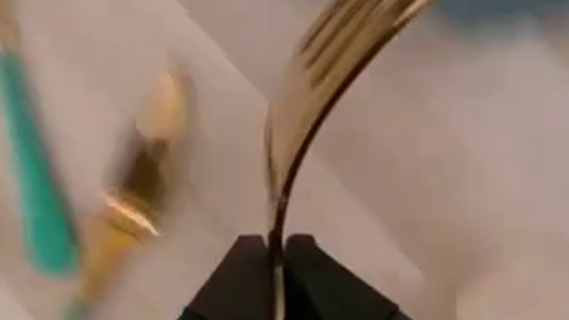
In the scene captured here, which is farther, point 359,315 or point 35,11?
point 35,11

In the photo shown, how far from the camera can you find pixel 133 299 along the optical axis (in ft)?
0.842

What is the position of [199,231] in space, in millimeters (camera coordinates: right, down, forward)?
(-37, 31, 253)

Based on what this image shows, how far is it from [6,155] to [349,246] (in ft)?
0.511

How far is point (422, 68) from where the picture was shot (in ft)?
0.807

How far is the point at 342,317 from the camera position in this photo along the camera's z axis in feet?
0.243

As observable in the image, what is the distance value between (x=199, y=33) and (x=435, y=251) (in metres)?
0.134

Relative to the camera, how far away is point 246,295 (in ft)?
0.256

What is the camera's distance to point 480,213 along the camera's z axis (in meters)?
0.251

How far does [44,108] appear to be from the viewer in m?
0.250

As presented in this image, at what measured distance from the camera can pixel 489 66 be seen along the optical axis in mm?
245

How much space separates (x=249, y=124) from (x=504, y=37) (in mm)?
107

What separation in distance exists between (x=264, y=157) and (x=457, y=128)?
79 millimetres

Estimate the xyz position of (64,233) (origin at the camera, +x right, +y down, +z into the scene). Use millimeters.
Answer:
(-98, 33, 254)

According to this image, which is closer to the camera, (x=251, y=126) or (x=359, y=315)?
(x=359, y=315)

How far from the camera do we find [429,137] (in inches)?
9.77

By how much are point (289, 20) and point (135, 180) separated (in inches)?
3.72

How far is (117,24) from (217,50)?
0.146ft

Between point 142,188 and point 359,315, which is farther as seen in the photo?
point 142,188

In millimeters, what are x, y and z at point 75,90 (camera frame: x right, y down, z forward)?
(-91, -31, 249)

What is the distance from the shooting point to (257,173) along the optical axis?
251 millimetres
